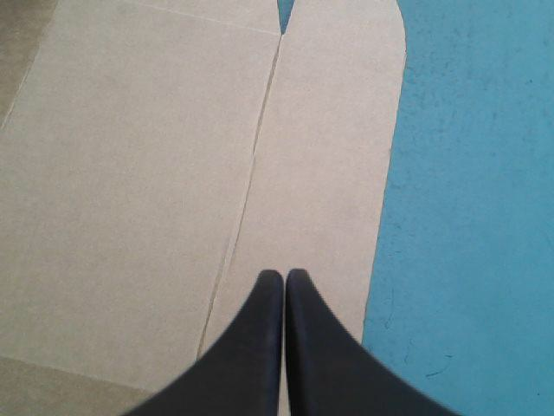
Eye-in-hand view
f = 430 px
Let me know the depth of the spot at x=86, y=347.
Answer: 27 cm
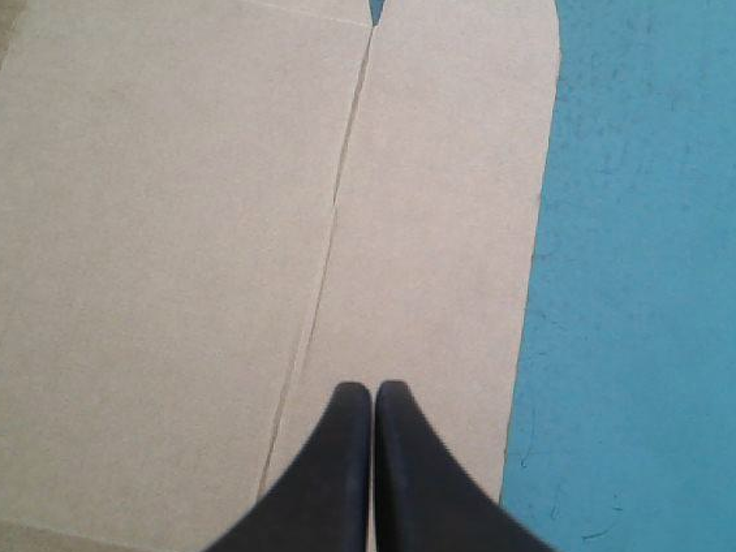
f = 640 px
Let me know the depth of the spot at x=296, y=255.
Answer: 31 cm
